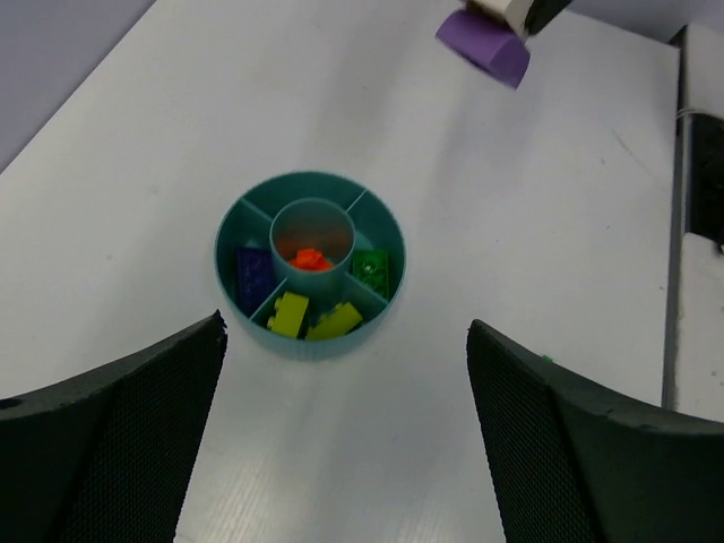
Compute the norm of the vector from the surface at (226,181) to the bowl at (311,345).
~9 inches.
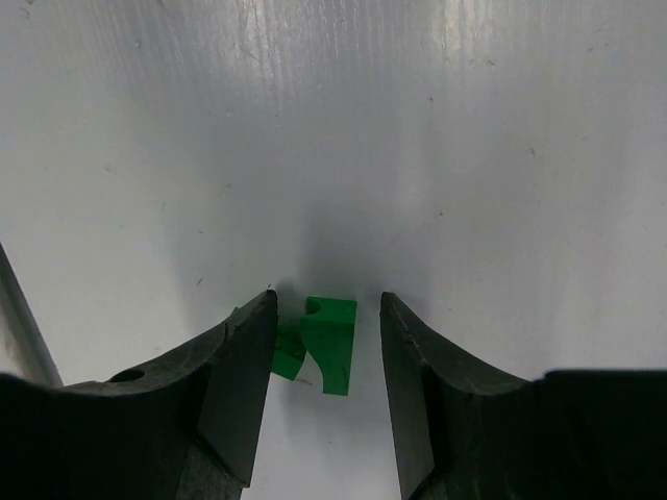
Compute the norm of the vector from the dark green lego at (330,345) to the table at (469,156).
~3 inches.
